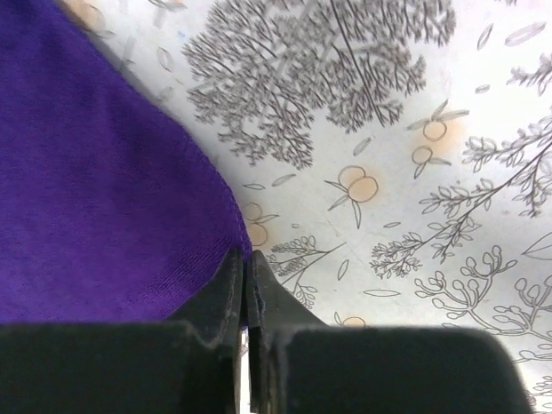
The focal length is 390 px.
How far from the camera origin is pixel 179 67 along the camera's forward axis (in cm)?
13.5

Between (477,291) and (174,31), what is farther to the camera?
(477,291)

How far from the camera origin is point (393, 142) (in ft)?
0.433

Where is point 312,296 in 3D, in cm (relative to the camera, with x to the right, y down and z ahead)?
(1.6, 3.9, 17.0)

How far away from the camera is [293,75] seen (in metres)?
0.128

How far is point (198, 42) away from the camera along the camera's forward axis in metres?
0.129

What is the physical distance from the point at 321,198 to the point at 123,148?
0.268 feet

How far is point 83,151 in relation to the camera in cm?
15.7

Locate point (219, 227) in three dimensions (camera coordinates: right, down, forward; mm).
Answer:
(-24, 9, 158)

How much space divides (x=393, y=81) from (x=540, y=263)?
0.275 feet

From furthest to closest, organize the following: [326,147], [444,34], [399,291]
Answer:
[399,291], [326,147], [444,34]

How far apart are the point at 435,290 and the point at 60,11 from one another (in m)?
0.175

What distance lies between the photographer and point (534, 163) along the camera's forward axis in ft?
0.414

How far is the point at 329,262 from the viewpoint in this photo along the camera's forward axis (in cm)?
16.0

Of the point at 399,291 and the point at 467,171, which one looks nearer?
the point at 467,171

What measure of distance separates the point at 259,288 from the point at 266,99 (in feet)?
0.220

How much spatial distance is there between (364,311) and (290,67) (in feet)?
0.345

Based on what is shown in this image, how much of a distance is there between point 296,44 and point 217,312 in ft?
0.285

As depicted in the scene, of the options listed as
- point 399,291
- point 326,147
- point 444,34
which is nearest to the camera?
point 444,34

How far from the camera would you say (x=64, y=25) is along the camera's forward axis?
0.134 metres

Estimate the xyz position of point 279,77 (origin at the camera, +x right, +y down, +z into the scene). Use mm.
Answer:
(1, -43, 130)

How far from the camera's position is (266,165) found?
0.478ft

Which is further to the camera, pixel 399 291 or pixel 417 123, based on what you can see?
pixel 399 291
